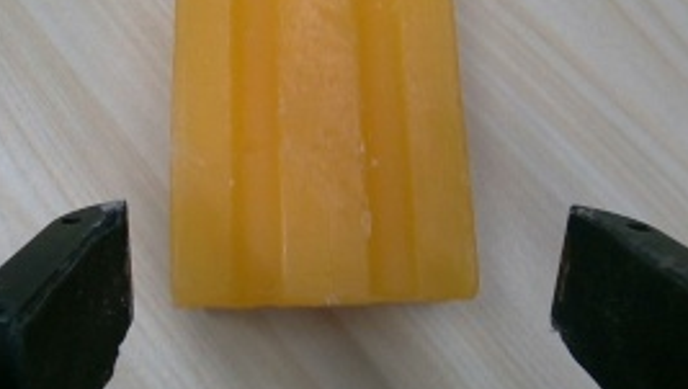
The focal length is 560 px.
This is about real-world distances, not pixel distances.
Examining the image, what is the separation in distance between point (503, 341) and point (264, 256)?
76 mm

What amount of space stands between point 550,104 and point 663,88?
0.121 ft

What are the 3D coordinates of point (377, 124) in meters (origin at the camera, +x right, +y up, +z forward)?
(0.008, 0.017, 0.138)

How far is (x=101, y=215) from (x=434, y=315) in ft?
0.34

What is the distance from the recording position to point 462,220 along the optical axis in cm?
13.4

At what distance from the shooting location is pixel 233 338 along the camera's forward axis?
153mm

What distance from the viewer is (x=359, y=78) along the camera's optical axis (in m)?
0.14

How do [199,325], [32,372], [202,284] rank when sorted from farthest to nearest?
[199,325] > [202,284] > [32,372]

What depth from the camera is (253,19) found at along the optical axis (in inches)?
5.50

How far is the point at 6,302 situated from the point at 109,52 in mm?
122

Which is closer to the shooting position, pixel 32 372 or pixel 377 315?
pixel 32 372

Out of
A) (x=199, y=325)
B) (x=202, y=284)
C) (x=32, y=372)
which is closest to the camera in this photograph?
(x=32, y=372)

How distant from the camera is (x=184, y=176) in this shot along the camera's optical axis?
0.421 feet

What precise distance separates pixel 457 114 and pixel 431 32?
0.88 inches

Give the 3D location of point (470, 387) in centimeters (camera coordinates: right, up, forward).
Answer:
(3.4, -5.3, 15.9)

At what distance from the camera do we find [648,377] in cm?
7.9

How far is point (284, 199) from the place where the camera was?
0.429ft

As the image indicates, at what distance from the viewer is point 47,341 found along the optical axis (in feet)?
0.21

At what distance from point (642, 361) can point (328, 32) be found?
98 mm

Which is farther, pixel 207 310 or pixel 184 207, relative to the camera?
pixel 207 310

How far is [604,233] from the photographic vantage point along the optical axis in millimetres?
87

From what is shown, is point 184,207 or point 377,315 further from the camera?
point 377,315

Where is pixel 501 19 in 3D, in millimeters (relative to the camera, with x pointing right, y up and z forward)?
(49, 55, 181)
